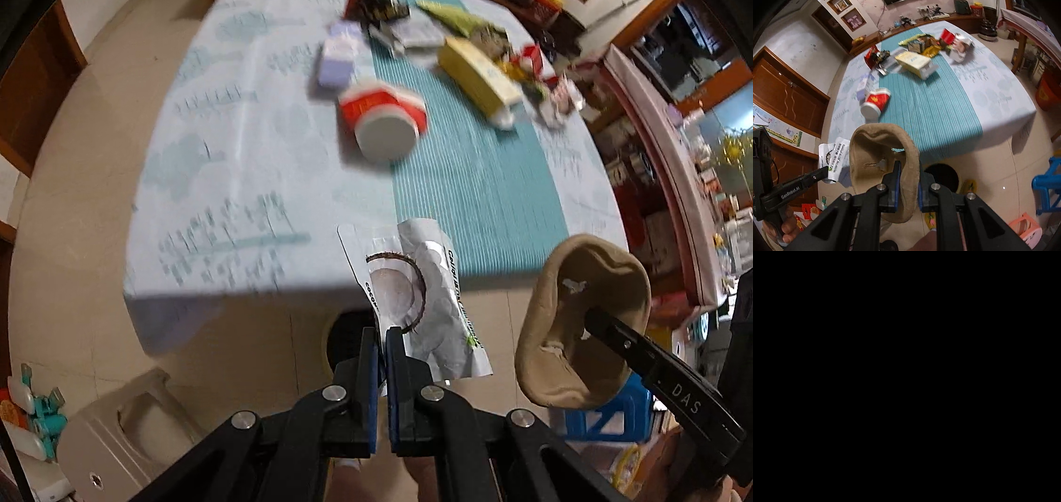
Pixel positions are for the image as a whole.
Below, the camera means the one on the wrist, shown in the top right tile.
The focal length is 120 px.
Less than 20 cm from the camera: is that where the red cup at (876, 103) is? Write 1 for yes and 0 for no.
0
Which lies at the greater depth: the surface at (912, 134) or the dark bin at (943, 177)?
The more distant is the dark bin at (943, 177).
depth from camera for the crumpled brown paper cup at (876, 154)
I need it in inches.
Around 5.4 in.
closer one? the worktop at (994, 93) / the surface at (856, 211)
The surface at (856, 211) sits closer.
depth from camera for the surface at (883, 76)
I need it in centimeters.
Depth: 36.4 cm.
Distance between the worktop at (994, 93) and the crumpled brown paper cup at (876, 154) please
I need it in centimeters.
They're about 27.4 cm apart.
